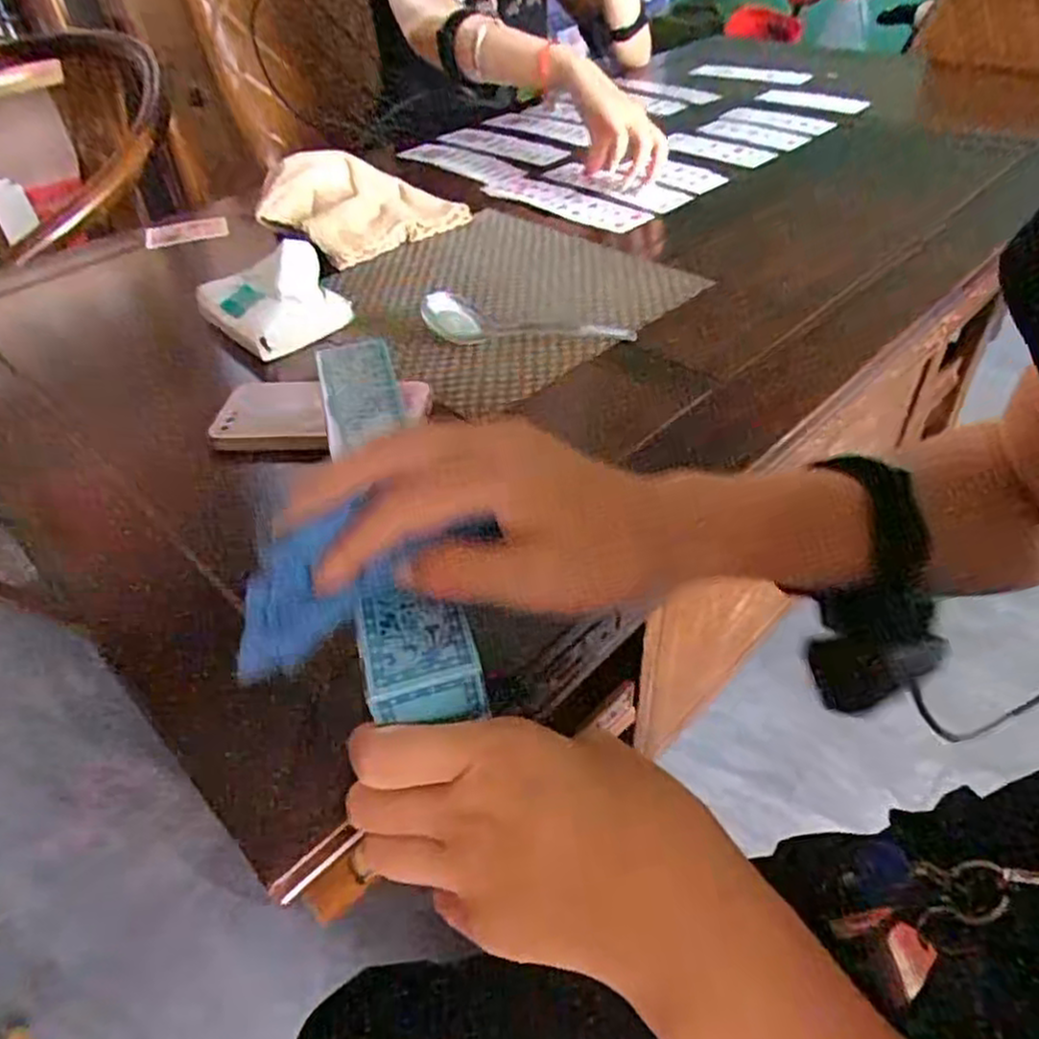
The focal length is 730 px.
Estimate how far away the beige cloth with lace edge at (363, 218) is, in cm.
78.1
